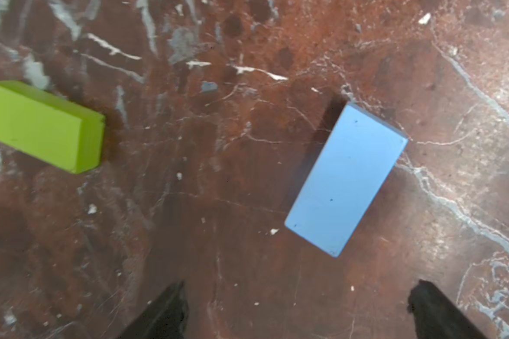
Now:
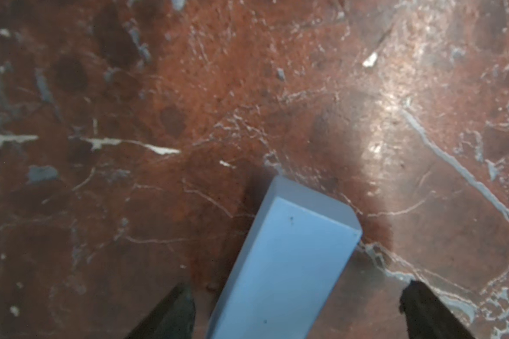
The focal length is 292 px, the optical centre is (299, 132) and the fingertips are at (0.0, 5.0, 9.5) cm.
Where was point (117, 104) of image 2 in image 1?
[255, 45]
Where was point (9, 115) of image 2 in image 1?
[198, 49]
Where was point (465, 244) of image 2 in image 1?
[505, 182]
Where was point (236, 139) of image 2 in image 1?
[324, 72]
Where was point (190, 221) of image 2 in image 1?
[288, 129]
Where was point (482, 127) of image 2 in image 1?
out of view
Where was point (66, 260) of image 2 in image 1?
[212, 146]
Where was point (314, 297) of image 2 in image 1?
[367, 188]
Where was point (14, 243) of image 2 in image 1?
[186, 130]
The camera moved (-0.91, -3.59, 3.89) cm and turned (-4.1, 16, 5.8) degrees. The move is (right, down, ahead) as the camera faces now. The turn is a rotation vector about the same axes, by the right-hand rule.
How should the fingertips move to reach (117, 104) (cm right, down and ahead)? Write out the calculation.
In image 1: (255, 45)
Lens distortion: small, but non-square pixels can throw off triangulation
Estimated depth ≈ 8.4 cm
Right of the camera = (x - centre x) · depth / focal length = (117 - 299) · 8.4 / 292 = -5.2 cm
Down from the camera = (y - centre y) · depth / focal length = (104 - 132) · 8.4 / 292 = -0.8 cm
From the fingertips = (right, down, depth) - fingertips = (-5.2, -0.8, 8.4) - (0.0, 5.0, 9.5) = (-5.2, -5.8, -1.1) cm
Would the fingertips close on that exact spot? no
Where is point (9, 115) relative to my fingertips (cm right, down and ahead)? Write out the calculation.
In image 1: (198, 49)
Lens distortion: small, but non-square pixels can throw off triangulation
Estimated depth ≈ 8.2 cm
Right of the camera = (x - centre x) · depth / focal length = (9 - 299) · 8.2 / 292 = -8.1 cm
Down from the camera = (y - centre y) · depth / focal length = (115 - 132) · 8.2 / 292 = -0.5 cm
From the fingertips = (right, down, depth) - fingertips = (-8.1, -0.5, 8.2) - (0.0, 5.0, 9.5) = (-8.1, -5.5, -1.3) cm
Would the fingertips close on that exact spot? no
